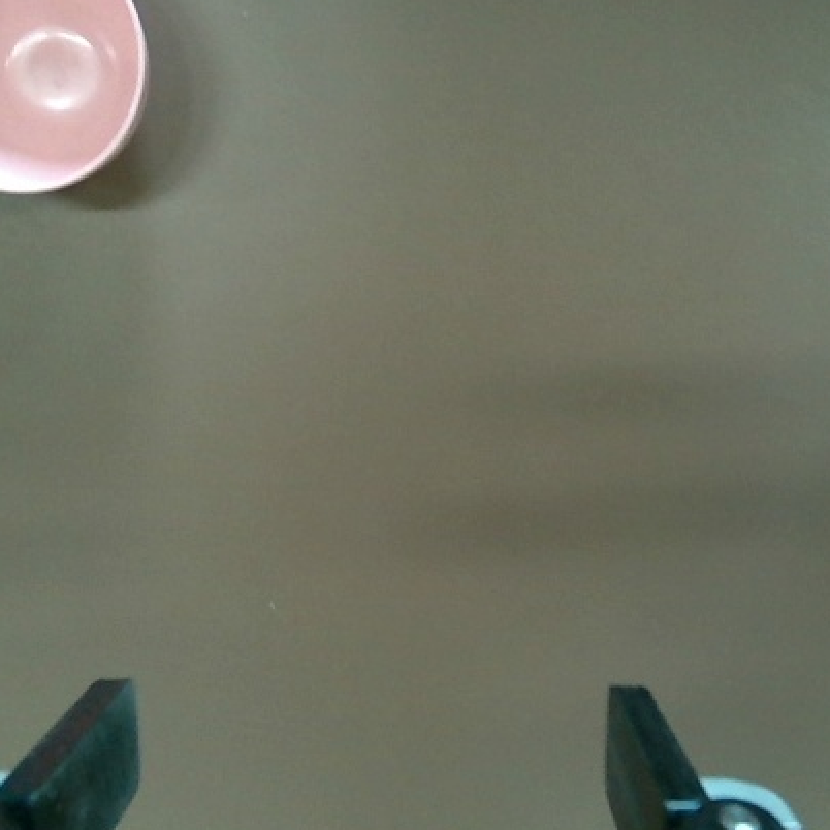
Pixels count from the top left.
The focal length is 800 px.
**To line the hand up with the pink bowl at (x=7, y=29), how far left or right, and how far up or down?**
left by 8.7 in / up by 9.4 in

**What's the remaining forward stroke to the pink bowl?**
11.9 in

